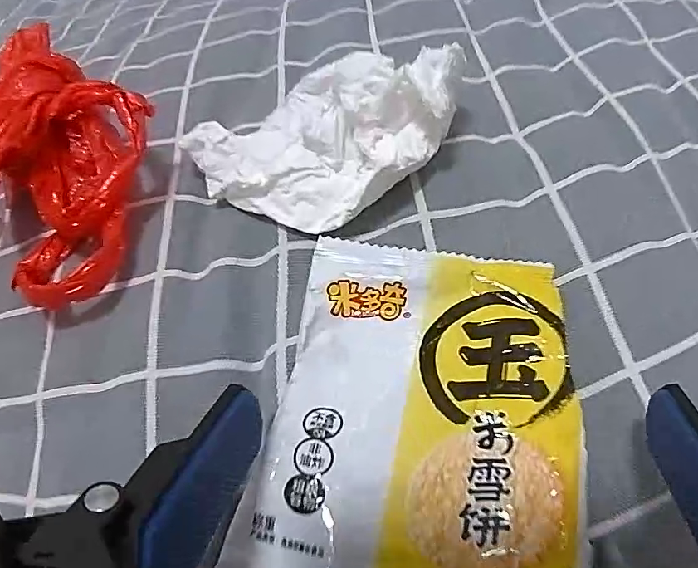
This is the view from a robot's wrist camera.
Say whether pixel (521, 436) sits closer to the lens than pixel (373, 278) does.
Yep
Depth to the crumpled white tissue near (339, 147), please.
17.3 cm
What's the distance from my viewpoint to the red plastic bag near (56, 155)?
18.1 cm
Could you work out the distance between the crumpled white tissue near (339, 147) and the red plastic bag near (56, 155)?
11.9 cm
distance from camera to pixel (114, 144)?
18.7 cm
